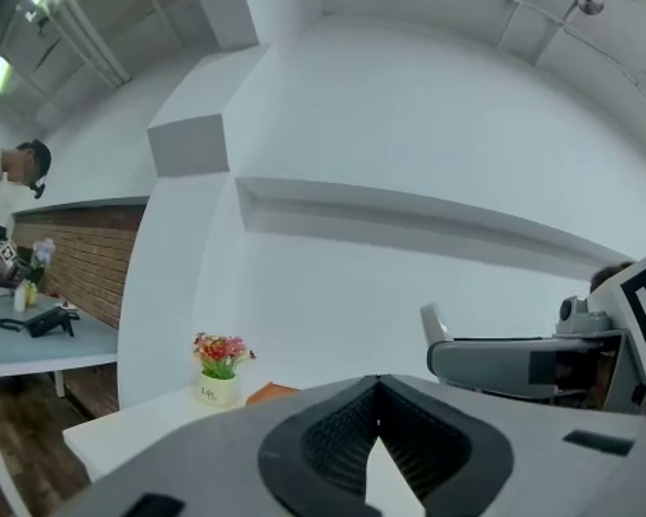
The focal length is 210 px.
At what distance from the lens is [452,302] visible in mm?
682

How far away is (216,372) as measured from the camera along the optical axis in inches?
20.74

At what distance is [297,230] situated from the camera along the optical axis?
850mm

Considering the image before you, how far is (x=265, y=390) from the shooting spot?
1.660 feet

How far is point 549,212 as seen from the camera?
53.6 cm

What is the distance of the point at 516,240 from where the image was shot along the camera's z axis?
0.685 m

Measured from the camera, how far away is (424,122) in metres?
0.711

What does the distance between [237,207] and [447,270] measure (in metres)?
0.855

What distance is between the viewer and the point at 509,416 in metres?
0.043

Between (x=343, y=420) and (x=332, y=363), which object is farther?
(x=332, y=363)

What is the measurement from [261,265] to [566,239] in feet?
4.436

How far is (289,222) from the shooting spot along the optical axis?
2.840ft

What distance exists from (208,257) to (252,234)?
22.6cm

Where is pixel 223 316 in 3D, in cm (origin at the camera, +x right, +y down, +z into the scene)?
(-38.5, 21.5, 78.0)

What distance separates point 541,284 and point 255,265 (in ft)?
4.127

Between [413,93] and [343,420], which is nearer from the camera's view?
[343,420]

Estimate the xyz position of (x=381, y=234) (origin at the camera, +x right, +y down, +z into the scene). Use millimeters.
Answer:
(226, -95, 791)

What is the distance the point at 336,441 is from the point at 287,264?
0.771 meters

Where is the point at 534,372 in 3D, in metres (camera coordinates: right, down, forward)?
(0.111, 0.062, 0.066)

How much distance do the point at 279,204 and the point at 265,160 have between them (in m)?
0.191

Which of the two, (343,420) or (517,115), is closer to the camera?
(343,420)
